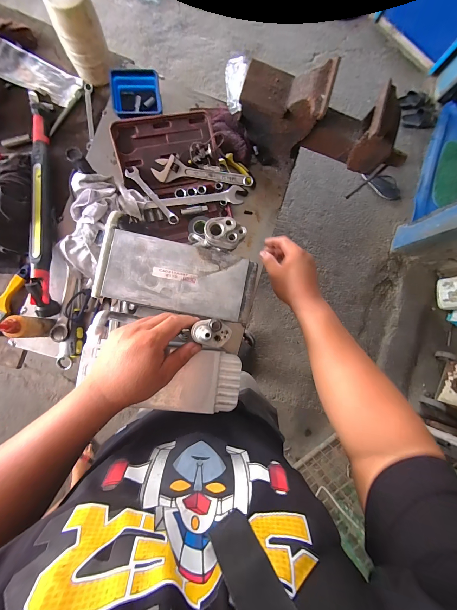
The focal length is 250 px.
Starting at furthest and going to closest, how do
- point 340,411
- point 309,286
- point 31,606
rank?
point 309,286, point 340,411, point 31,606

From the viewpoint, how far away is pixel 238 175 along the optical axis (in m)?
0.620

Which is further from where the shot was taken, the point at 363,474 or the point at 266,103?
the point at 266,103

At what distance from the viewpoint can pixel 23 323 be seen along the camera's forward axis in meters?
0.472

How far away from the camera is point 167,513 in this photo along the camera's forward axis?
21.9 cm

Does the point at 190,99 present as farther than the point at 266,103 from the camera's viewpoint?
Yes

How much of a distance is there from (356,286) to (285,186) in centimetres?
102.3

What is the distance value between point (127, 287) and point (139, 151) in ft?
1.360

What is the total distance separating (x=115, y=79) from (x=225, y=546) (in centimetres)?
85.8

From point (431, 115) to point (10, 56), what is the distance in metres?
1.922

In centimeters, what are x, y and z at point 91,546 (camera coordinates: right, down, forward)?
(-9.7, 17.1, 17.8)

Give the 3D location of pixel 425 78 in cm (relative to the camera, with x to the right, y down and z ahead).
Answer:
(113.8, -130.5, 144.9)

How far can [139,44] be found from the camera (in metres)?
1.377

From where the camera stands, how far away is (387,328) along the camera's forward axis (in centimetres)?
149.8

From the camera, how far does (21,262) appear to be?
611 millimetres

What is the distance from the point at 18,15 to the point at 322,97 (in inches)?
31.95

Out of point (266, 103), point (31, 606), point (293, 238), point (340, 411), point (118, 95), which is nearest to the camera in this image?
point (31, 606)

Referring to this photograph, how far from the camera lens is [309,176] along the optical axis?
1447 millimetres

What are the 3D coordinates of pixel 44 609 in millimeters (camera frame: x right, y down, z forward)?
(-106, 174, 144)

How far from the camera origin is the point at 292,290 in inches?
16.54

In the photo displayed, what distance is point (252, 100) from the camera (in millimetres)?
529

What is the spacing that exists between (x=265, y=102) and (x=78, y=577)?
727 mm

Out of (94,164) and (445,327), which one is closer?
(94,164)
